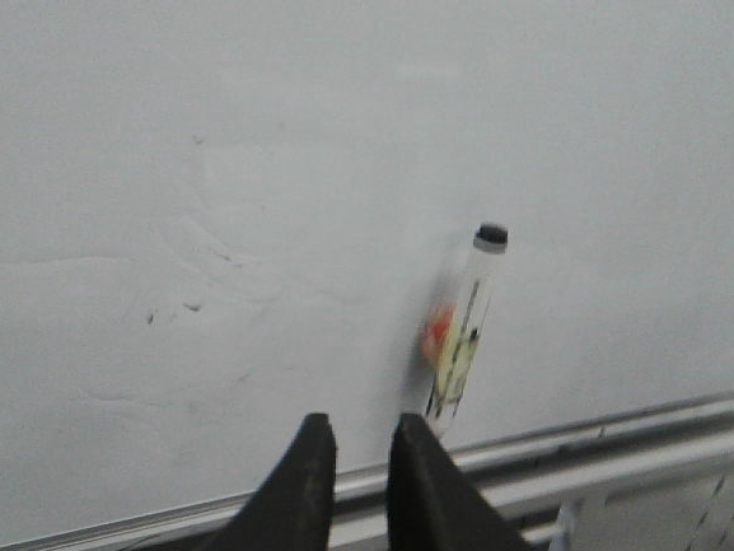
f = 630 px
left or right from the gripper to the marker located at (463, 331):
right
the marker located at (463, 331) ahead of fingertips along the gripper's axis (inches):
6.4
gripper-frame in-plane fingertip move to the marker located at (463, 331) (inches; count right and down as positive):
(1.9, 2.0)
